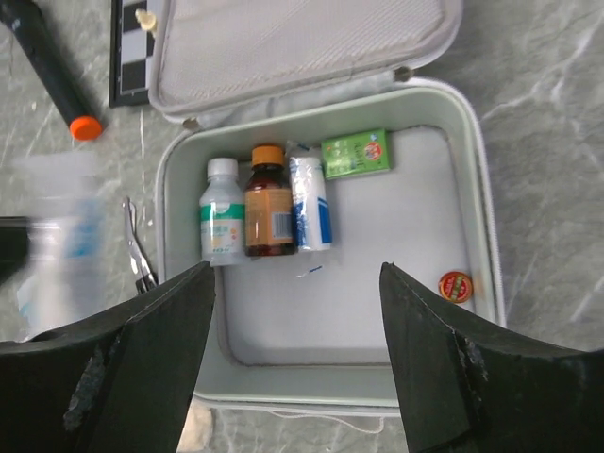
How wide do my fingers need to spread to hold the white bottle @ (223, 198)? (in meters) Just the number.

0.040

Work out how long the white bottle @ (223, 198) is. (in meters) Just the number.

0.098

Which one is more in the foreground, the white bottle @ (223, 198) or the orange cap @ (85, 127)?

white bottle

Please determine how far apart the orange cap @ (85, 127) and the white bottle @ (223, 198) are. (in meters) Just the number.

0.227

